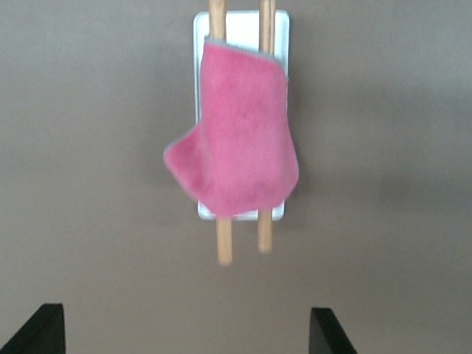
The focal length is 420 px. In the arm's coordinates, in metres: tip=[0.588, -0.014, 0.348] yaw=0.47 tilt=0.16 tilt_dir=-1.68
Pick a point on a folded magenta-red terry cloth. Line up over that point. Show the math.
Folded magenta-red terry cloth: at (238, 131)
Spot straight below the gripper: (223, 187)
Gap right in the image: about 0.015 m
Gap up in the image: about 0.051 m
Image right, in the arm's axes = (cos(yaw), sin(yaw)) = (cos(0.47), sin(0.47)) = (0.892, 0.453)
Image up, in the arm's axes = (-sin(yaw), cos(yaw)) = (-0.453, 0.892)
Move = gap right * image right + gap up * image up = 0.015 * (0.892, 0.453) + 0.051 * (-0.453, 0.892) = (-0.010, 0.052) m
New position = tip + move = (0.588, -0.014) + (-0.010, 0.052) = (0.578, 0.038) m
Length of the move = sqrt((-0.010)^2 + 0.052^2) = 0.053 m
Lined up already (within 0.02 m)? 0.053 >= 0.02, so no
